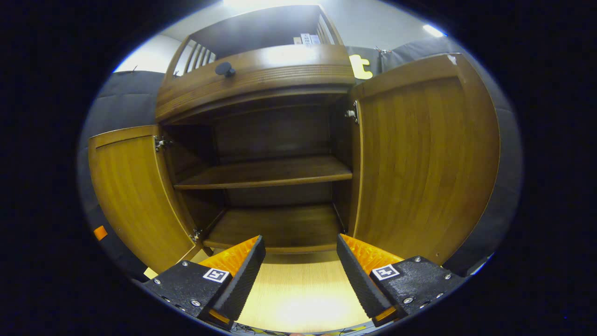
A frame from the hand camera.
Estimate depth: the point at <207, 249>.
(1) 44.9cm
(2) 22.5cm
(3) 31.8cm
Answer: (1)
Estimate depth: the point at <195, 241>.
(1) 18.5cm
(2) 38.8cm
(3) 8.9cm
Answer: (2)
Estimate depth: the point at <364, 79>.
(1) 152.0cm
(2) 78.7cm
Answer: (2)
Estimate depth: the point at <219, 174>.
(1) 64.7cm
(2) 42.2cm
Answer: (2)
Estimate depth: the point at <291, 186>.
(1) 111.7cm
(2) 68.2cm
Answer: (2)
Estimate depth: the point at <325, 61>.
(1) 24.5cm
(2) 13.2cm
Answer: (1)
